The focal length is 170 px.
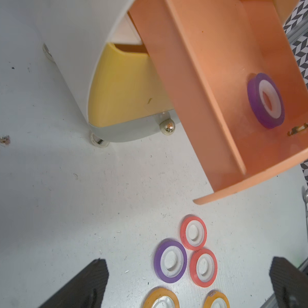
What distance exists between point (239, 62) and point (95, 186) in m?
0.227

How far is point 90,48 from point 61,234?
0.630ft

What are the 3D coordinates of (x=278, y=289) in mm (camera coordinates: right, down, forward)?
(58, 60, 71)

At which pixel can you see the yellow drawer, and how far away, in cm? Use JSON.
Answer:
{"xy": [122, 88], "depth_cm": 12.9}

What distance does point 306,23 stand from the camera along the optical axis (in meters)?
0.575

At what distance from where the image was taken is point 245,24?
20.5cm

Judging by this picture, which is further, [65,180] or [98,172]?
[98,172]

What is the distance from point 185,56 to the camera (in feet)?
0.299

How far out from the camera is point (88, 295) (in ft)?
0.252

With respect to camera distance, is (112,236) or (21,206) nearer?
(21,206)

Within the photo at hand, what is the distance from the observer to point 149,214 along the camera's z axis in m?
0.269

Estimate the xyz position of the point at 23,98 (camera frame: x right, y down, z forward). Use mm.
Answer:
(-158, -64, 238)

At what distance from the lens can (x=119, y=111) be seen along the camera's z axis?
0.157 m

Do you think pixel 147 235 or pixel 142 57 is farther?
pixel 147 235

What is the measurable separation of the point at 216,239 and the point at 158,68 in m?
0.312

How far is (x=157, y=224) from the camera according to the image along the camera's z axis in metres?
0.270

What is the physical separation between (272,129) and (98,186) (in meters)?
0.228

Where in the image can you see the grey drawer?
[127,133]

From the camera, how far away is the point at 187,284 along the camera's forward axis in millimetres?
260
